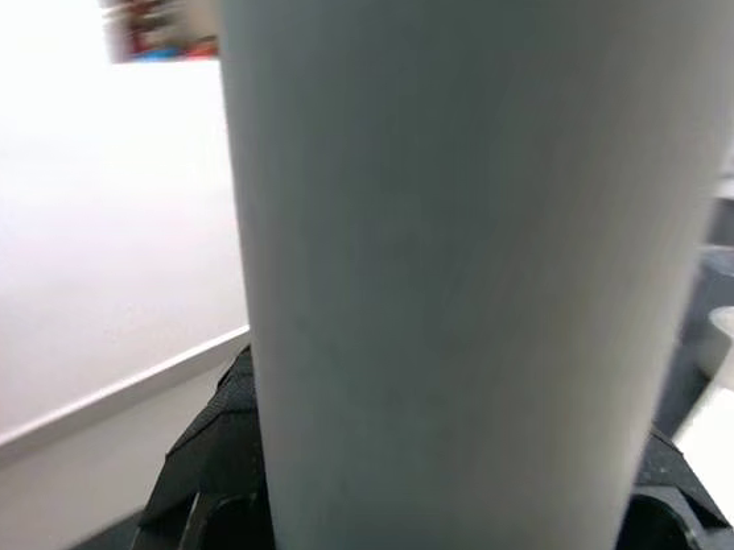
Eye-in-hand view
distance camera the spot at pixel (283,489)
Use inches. I'd say 2.3 inches.
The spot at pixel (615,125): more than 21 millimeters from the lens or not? yes
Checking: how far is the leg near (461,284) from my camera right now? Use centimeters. Close to 4.7 centimeters.
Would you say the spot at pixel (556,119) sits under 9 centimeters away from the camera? yes
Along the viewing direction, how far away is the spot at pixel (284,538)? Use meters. 0.060 meters or so.
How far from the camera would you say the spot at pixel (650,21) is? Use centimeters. Approximately 4.1 centimeters.
